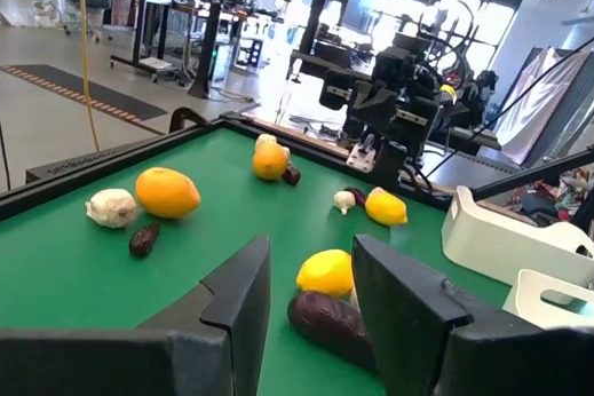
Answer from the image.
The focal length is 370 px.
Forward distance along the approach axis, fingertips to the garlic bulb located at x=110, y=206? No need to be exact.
262 millimeters.
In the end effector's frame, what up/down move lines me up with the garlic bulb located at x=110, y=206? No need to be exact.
Down by 89 millimeters.
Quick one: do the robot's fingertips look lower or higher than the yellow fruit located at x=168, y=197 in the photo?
Lower.
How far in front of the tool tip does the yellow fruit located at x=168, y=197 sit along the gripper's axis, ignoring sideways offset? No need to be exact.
299 millimeters.
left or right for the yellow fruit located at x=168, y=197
Left.
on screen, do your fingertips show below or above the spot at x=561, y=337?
Above.
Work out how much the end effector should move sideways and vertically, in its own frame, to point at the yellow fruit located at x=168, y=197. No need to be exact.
Left by 135 millimeters / down by 93 millimeters.
